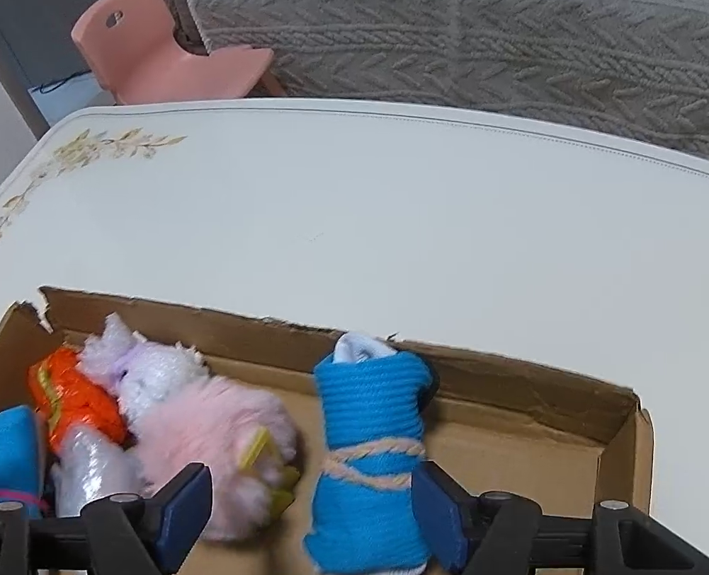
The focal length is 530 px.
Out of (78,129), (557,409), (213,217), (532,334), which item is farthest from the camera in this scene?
(78,129)

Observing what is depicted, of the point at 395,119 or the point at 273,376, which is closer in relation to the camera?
the point at 273,376

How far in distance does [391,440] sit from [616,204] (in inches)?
9.28

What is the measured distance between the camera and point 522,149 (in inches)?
13.78

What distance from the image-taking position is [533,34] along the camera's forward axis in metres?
0.793

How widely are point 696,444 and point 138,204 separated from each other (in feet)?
1.286

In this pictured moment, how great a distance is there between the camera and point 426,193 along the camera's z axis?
1.091 feet

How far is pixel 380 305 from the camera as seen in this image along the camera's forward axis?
0.930 feet

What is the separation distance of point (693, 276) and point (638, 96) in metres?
0.668

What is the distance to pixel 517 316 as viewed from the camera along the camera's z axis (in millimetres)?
268

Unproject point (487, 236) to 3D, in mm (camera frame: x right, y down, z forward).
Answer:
(78, -31, 304)

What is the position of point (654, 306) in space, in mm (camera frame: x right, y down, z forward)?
(167, 6, 261)

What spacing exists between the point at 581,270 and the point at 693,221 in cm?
10.3

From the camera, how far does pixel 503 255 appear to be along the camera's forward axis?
0.964 ft

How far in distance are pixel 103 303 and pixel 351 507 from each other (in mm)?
159

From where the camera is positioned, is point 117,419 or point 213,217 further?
point 213,217

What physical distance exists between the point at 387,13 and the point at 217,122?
60.7cm

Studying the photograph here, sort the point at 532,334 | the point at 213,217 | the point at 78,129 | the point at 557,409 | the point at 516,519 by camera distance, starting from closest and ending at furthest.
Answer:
the point at 516,519, the point at 557,409, the point at 532,334, the point at 213,217, the point at 78,129

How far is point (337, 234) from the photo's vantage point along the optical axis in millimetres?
319

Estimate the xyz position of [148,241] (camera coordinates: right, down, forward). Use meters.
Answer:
(-0.140, -0.034, 0.344)

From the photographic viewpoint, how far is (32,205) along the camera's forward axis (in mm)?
421

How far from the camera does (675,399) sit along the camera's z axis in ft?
0.745

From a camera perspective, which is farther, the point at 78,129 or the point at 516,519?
the point at 78,129
